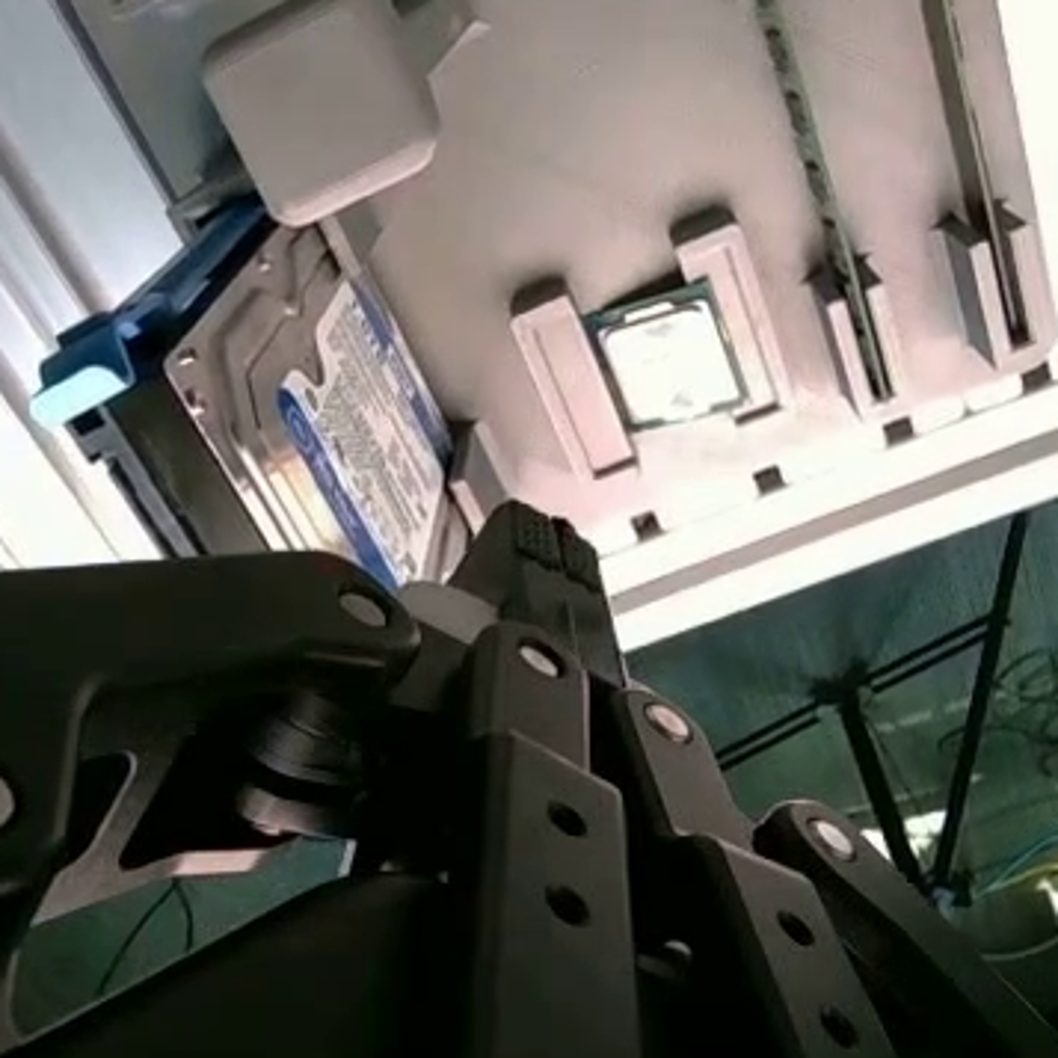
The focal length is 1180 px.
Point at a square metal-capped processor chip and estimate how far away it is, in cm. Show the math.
Location: (665, 345)
Edge pixels: (648, 299), (688, 420)
Apparent span = √((688 − 648)² + (420 − 299)²) = 127 px
Real span ≈ 3.6 cm
Distance from the camera = focal length × real span ÷ apparent span = 1180 × 3.6 ÷ 127 = 33.4 cm
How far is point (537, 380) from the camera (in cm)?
33.1
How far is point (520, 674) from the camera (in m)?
0.117
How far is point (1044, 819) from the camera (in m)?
1.476
